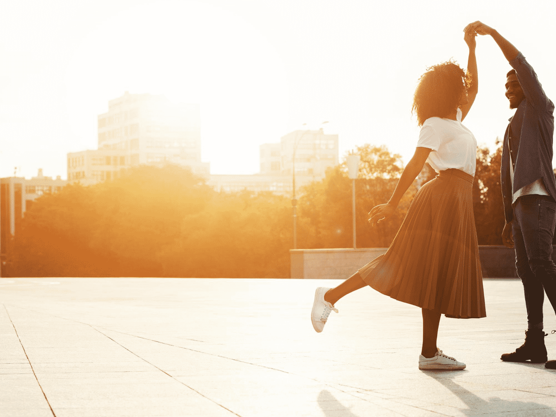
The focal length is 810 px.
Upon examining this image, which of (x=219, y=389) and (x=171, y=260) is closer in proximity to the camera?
(x=219, y=389)

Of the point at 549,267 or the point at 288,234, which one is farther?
the point at 288,234

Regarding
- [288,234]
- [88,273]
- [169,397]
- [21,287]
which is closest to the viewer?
[169,397]

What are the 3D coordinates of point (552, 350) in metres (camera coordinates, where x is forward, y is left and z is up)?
(5.62, -1.92, -0.99)

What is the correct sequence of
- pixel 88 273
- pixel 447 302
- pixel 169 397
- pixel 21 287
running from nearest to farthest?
pixel 169 397 → pixel 447 302 → pixel 21 287 → pixel 88 273

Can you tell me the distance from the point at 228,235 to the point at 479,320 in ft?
164

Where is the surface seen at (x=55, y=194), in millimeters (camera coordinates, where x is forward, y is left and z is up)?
(77916, 21512, 1367)

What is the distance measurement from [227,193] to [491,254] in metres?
47.0

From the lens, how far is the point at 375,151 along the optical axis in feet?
168

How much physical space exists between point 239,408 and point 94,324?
478 centimetres

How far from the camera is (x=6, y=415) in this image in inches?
131

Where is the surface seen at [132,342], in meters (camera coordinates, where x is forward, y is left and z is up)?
(6.16, 1.11, -1.03)

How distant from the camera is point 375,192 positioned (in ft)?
163

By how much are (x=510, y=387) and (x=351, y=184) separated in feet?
151

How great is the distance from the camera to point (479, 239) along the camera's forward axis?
4189 centimetres

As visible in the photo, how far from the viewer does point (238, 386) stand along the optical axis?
4.07 metres

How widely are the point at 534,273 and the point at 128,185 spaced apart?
67.8 metres

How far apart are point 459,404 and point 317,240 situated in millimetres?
48470

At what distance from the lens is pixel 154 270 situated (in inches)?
2588

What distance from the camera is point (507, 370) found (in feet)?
15.2

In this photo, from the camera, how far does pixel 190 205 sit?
220 ft

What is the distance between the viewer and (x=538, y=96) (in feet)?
16.4

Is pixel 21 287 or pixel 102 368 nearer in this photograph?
pixel 102 368
